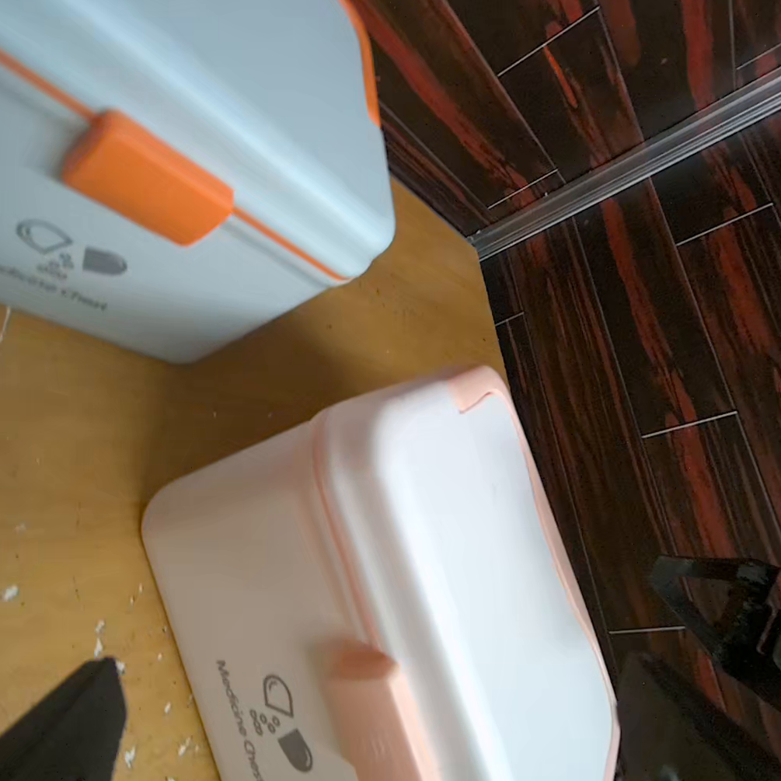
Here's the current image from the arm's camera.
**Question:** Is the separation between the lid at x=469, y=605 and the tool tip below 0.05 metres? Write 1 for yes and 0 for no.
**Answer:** 0

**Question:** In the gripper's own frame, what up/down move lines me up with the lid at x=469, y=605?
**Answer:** down by 0.067 metres

